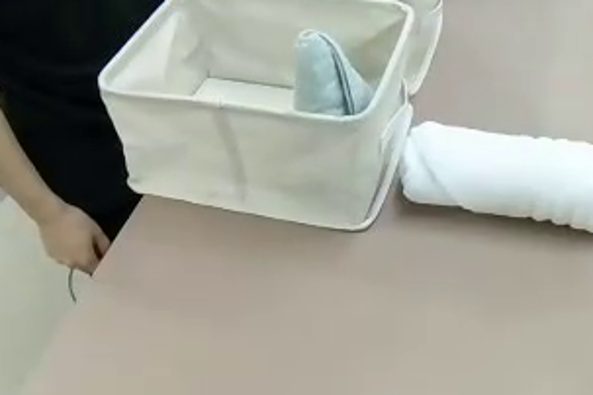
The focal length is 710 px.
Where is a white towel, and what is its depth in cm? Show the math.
Position in the image: (486, 173)
Opposite edges: (502, 213), (516, 136)
Apparent span = sqrt((516 - 502)^2 + (213 - 136)^2) = 78 px
Actual span: about 7.8 cm
Distance from the camera = focal length * actual span / apparent span = 710 * 7.8 / 78 = 71.0 cm
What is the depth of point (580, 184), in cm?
64.8
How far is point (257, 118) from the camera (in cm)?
62.5
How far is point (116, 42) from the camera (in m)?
0.84
